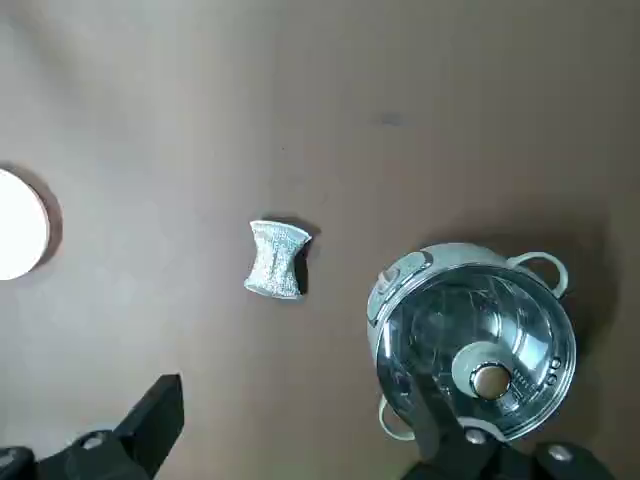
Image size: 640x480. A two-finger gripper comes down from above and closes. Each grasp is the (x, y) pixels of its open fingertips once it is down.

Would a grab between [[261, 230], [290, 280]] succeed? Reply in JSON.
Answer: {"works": false, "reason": "too_narrow"}

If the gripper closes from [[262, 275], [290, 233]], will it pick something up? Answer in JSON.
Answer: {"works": false, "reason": "too_narrow"}

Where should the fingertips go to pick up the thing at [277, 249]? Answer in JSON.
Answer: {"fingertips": [[253, 253], [301, 269]]}

